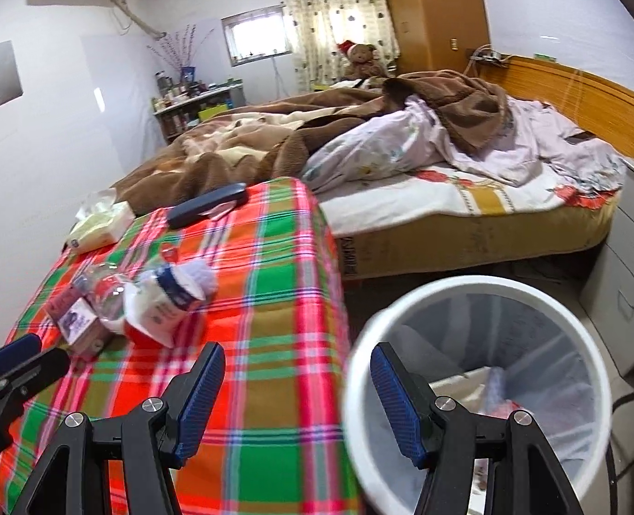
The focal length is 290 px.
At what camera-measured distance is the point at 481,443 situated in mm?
59

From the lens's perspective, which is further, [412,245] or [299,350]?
[412,245]

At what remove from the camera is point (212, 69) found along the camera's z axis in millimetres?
2079

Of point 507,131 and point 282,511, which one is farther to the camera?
point 507,131

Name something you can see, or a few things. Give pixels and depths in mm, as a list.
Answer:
- bin [478, 294]: 245 mm
- bed [464, 202]: 587 mm

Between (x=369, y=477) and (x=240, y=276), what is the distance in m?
0.24

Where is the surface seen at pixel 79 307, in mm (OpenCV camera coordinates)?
(-282, 55, 247)

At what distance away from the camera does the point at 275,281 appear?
0.955 ft

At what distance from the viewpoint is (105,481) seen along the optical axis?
0.04m

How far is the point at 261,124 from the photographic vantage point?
0.89m

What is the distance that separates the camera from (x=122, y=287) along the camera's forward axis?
9.58 inches

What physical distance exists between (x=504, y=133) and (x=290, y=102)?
113.9cm

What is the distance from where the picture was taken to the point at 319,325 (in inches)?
9.45

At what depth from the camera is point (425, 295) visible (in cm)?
23.8

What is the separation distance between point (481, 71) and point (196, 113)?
228.1cm

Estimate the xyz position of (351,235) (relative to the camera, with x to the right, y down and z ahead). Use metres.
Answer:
(0.074, -0.047, 0.596)

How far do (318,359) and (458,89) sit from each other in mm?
989

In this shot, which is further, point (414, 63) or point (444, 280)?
point (414, 63)
